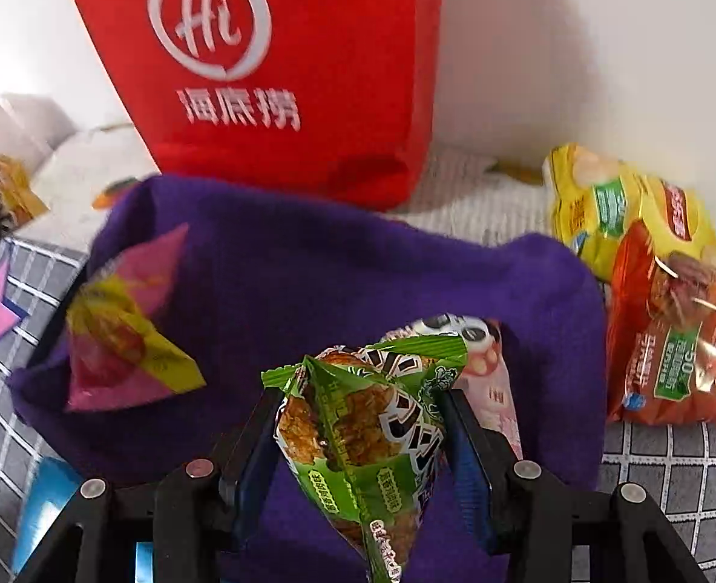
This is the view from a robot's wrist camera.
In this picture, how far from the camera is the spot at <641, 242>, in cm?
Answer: 17.7
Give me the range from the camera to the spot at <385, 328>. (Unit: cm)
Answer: 21.1
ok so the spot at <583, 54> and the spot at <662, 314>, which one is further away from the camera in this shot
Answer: spot at <583, 54>
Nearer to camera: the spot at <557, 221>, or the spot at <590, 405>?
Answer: spot at <590, 405>
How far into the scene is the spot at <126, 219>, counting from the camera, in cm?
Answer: 24.1
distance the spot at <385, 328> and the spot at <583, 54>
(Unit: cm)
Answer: 25.3
